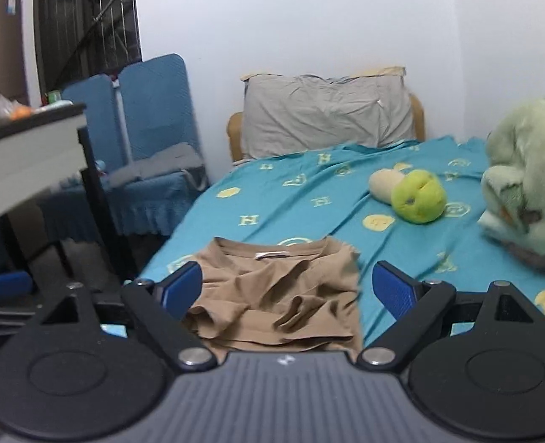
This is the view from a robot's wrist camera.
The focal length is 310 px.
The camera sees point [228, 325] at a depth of 347 millimeters.
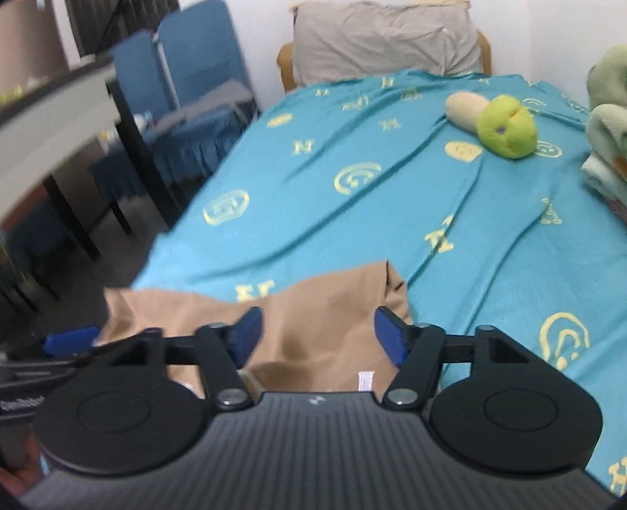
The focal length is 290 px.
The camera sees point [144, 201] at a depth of 1566 millimeters.
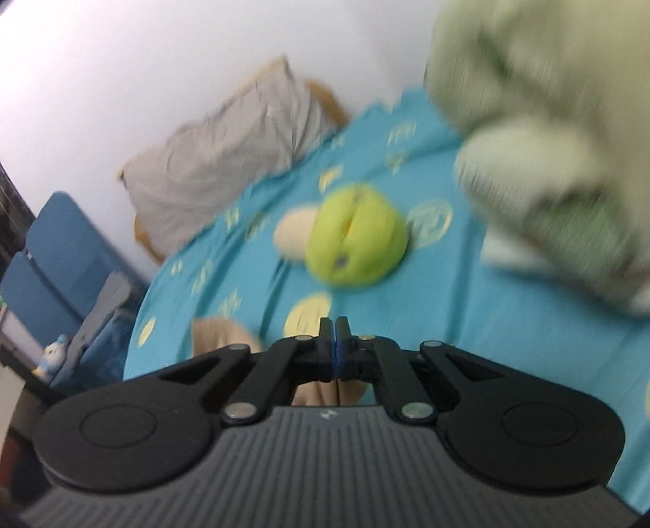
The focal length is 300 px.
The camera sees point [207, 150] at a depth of 833 millimeters.
